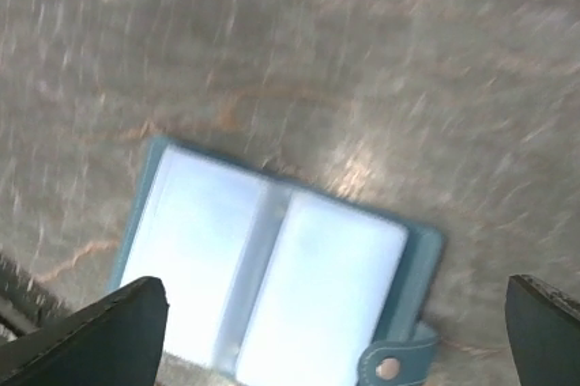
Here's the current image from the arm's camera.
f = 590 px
### Do you know how far the fingertips are from the card holder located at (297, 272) in m?
0.126 metres

